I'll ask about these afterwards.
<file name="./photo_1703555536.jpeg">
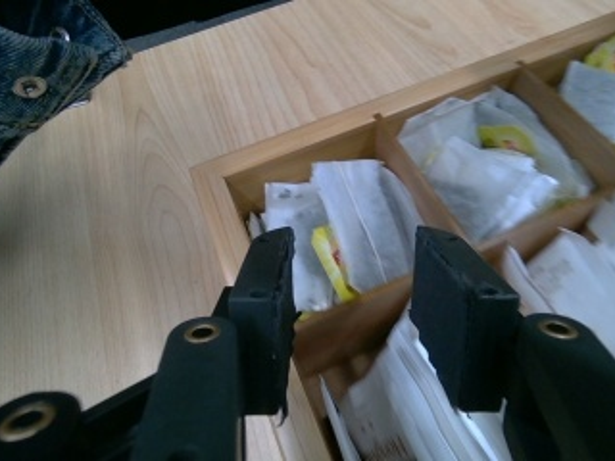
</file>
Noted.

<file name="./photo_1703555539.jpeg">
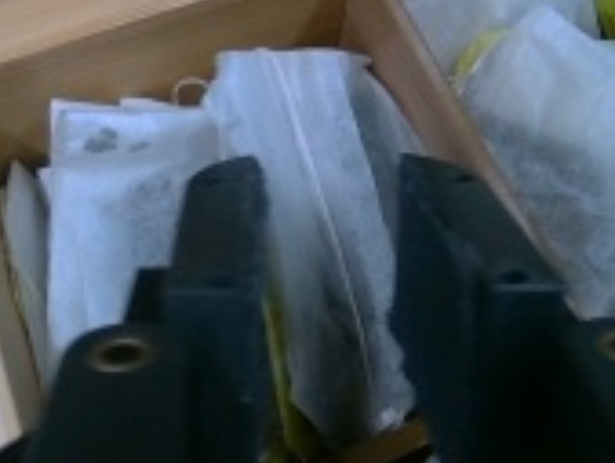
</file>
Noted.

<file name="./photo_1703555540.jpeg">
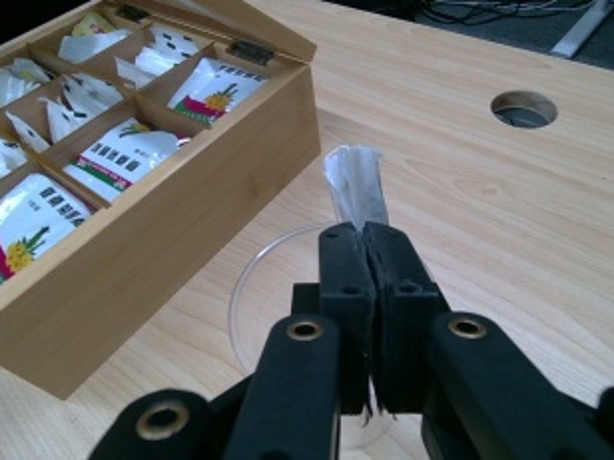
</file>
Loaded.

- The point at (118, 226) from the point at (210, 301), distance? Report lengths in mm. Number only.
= 74
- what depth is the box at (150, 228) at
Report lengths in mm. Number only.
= 228
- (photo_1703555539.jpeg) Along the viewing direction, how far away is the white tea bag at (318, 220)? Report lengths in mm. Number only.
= 102
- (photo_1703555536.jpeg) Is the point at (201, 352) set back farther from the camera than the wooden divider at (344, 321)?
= Nope
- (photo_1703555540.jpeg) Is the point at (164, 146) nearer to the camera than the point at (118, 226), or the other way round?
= point at (118, 226)
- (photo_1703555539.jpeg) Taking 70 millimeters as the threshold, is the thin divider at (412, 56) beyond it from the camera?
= Yep
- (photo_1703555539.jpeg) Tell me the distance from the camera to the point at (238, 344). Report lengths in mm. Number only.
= 72
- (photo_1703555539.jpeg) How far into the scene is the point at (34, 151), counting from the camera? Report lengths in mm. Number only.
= 126
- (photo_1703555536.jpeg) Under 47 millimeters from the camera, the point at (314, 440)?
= Nope
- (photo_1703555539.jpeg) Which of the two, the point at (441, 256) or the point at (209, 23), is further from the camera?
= point at (209, 23)
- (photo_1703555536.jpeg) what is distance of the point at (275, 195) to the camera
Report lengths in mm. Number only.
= 166
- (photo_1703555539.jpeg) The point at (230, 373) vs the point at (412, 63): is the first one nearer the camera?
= Yep
